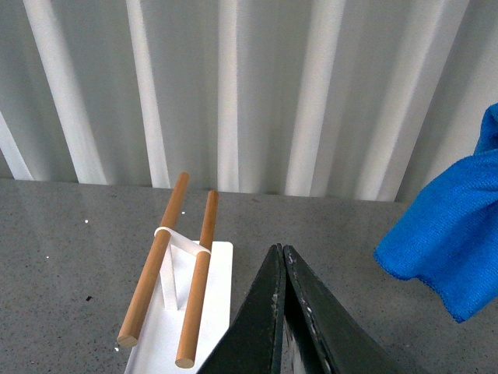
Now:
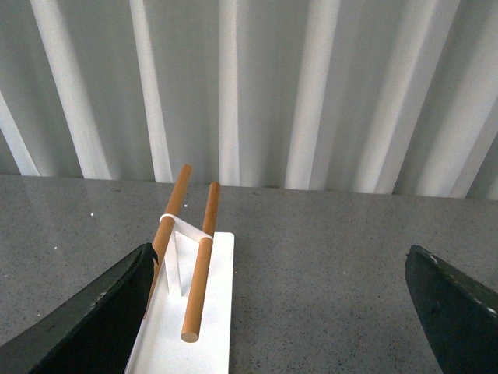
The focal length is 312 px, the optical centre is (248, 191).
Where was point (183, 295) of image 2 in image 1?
[179, 309]
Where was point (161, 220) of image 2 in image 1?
[156, 233]
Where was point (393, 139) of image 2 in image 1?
[396, 145]
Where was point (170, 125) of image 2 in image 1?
[168, 130]
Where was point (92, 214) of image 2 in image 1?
[86, 221]
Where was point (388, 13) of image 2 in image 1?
[394, 17]
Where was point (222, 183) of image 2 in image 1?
[220, 189]
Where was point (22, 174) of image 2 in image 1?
[15, 178]
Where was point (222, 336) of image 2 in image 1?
hidden
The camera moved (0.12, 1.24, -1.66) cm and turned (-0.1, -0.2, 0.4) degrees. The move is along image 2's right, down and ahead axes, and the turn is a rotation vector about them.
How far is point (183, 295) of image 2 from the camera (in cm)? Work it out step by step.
Same point in image 1: (179, 309)
Lens distortion: small
With the camera's turn undone = (179, 309) rotated by (0.1, 0.2, -0.4) degrees = (181, 309)
Parallax in y = 309 − 295 = 14 px
Pixels from centre = 309 − 191 = 118 px
Depth = (focal length × move down − pixels from centre × move ahead) ÷ parallax = (312 × 1.24 − 118 × (-1.66)) ÷ 14 = (386.88 − (-195.88)) ÷ 14 = 582.76 ÷ 14 = 41.6 cm
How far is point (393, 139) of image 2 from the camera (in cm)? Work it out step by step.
Same point in image 1: (396, 145)
Lens distortion: small
With the camera's turn undone = (396, 145) rotated by (0.1, 0.2, -0.4) degrees = (397, 143)
Parallax in x = 397 − 393 = 4 px, too small to triangulate
Depth ≈ 59.4 cm
